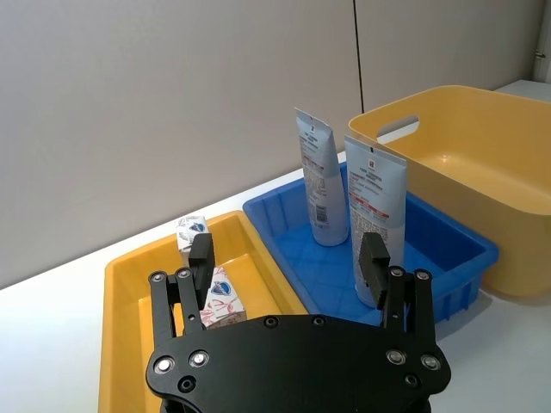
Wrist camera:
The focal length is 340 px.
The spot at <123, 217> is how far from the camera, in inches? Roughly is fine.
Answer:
Maybe 21 in.
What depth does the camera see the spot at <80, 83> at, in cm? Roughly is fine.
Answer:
Looks like 44 cm.
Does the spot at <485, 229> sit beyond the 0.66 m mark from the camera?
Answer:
Nope
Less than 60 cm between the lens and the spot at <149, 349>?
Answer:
Yep
